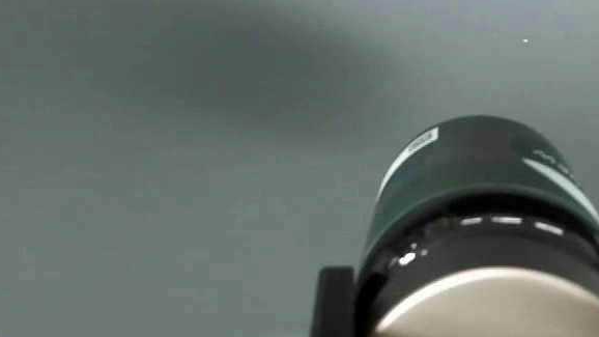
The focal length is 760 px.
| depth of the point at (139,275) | 46cm |
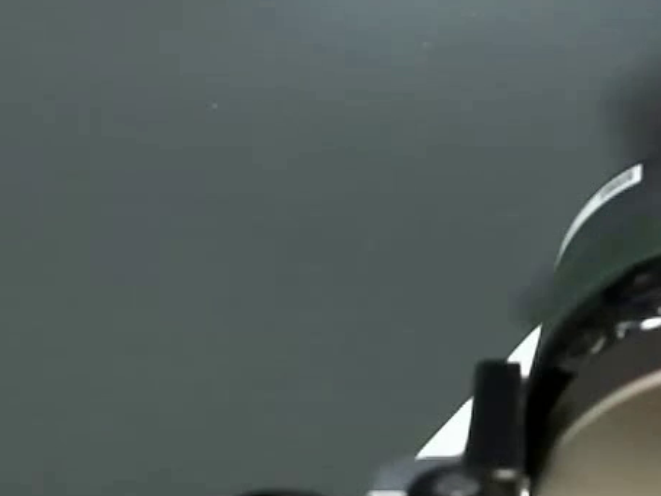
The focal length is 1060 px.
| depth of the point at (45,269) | 58cm |
